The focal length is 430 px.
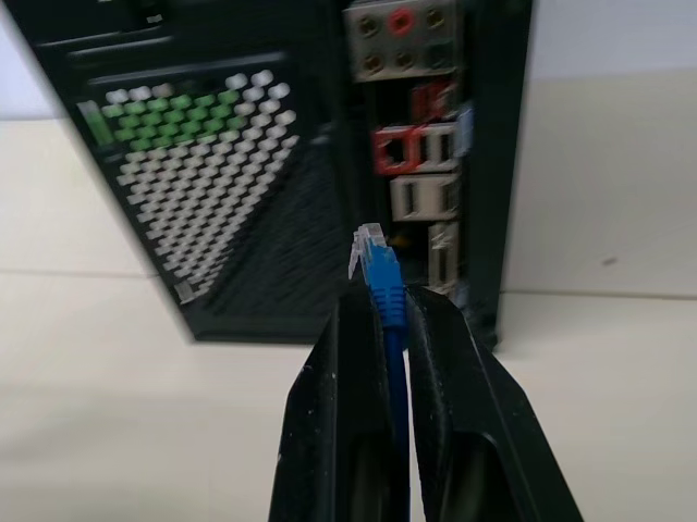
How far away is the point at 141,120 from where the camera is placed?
0.176m

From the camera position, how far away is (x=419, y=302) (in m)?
0.082

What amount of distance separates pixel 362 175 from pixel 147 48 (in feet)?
0.308

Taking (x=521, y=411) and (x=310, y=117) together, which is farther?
(x=310, y=117)

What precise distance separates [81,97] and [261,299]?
12.7cm

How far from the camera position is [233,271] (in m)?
0.229

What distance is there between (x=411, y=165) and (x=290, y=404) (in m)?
0.132

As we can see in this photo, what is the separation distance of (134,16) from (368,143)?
95mm

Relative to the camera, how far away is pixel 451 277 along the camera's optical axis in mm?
213

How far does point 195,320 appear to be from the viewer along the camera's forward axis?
259 millimetres

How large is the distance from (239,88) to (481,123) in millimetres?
93

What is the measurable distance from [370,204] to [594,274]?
0.530 feet

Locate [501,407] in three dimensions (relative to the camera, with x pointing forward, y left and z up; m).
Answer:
(0.062, -0.023, -0.021)

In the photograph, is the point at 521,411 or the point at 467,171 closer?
the point at 521,411

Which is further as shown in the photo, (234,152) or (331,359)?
(234,152)

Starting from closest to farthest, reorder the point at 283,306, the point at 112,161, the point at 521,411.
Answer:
the point at 521,411, the point at 112,161, the point at 283,306

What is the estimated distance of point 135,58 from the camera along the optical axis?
0.160m

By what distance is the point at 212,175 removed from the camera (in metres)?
0.191

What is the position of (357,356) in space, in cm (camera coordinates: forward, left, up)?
(6.8, -0.2, -1.5)

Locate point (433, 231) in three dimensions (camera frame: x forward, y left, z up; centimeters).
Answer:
(19.8, -4.2, 1.3)

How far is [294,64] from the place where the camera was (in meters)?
0.156

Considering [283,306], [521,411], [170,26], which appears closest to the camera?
[521,411]

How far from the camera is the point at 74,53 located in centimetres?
16.1
